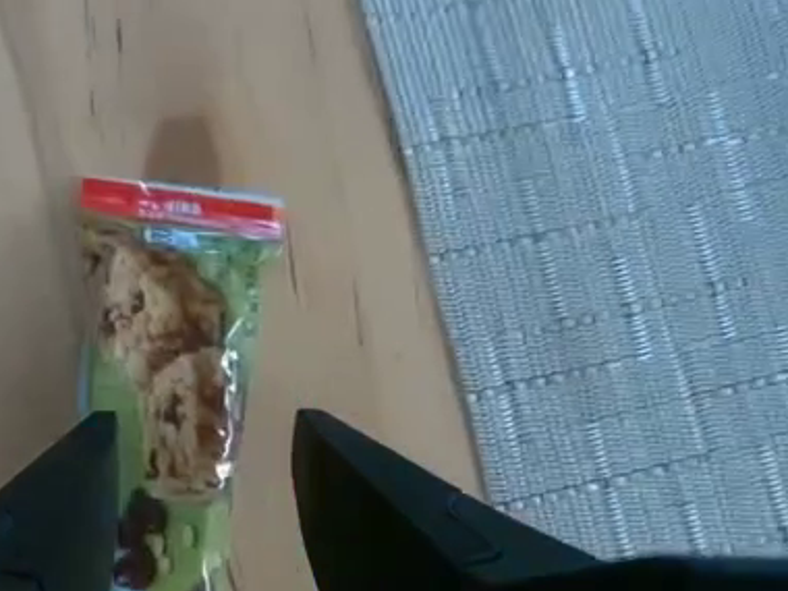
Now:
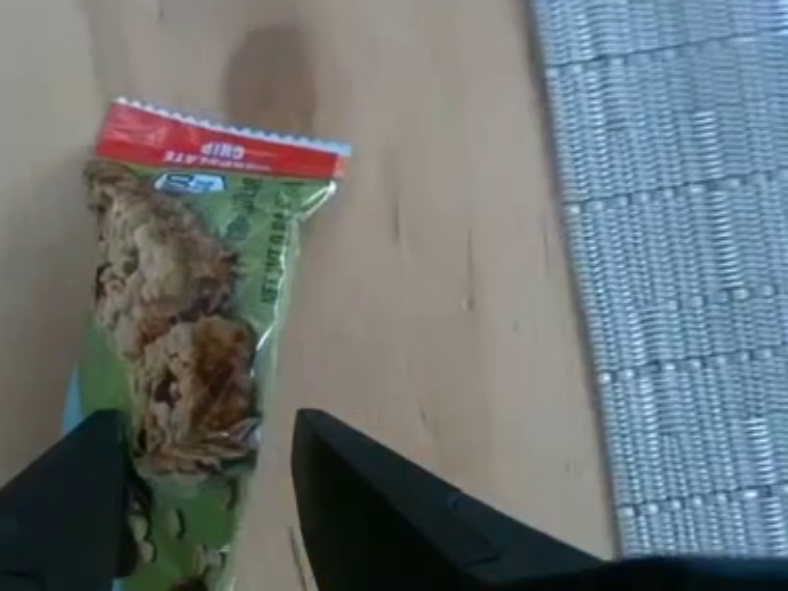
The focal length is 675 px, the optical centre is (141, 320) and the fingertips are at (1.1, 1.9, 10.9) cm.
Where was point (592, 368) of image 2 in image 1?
[461, 389]
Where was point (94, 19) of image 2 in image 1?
[35, 113]
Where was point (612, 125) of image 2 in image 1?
[458, 192]
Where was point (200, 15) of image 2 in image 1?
[124, 109]
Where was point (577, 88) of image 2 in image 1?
[428, 163]
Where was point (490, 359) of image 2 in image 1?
[380, 386]
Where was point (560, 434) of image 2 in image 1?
[442, 446]
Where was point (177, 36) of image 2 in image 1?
[105, 126]
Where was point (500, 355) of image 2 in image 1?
[388, 382]
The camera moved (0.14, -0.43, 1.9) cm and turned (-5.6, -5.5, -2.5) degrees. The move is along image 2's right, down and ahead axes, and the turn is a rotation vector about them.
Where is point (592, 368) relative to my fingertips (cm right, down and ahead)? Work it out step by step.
Match in image 1: (461, 389)
Lens distortion: small
With the camera's turn undone = (461, 389) rotated by (5.6, 5.5, 2.5) degrees = (540, 341)
Parallax in x = 540 - 592 = -52 px
Pixels from centre = 540 - 141 = 399 px
Depth = (focal length * move right - pixels from centre * move ahead) / parallax = (675 * 0.14 - 399 * 1.9) / (-52) = (94.5 - 758.1) / (-52) = -663.6 / (-52) = 12.8 cm
Right of the camera = (x - centre x) * depth / focal length = (592 - 141) * 12.8 / 675 = 8.6 cm
Down from the camera = (y - centre y) * depth / focal length = (368 - 320) * 12.8 / 675 = 0.9 cm
Offset = (right, down, depth) - fingertips = (8.6, 0.9, 12.8) - (1.1, 1.9, 10.9) = (7.5, -1.0, 1.9) cm
Would the fingertips close on that exact spot? no
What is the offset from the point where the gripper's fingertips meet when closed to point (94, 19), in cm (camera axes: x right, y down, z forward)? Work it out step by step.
Match in image 1: (35, 113)
Lens distortion: small
With the camera's turn undone = (35, 113) rotated by (5.6, 5.5, 2.5) degrees = (109, 38)
Parallax in y = 38 - 19 = 19 px
Pixels from centre = 38 - 320 = -282 px
Depth = (focal length * move down - pixels from centre * move ahead) / parallax = (675 * (-0.43) - (-282) * 1.9) / 19 = (-290.25 - (-535.8)) / 19 = 245.55 / 19 = 12.9 cm
Right of the camera = (x - centre x) * depth / focal length = (94 - 141) * 12.9 / 675 = -0.9 cm
Down from the camera = (y - centre y) * depth / focal length = (19 - 320) * 12.9 / 675 = -5.8 cm
Offset = (right, down, depth) - fingertips = (-0.9, -5.8, 12.9) - (1.1, 1.9, 10.9) = (-2.0, -7.7, 2.0) cm
Would the fingertips close on that exact spot? no
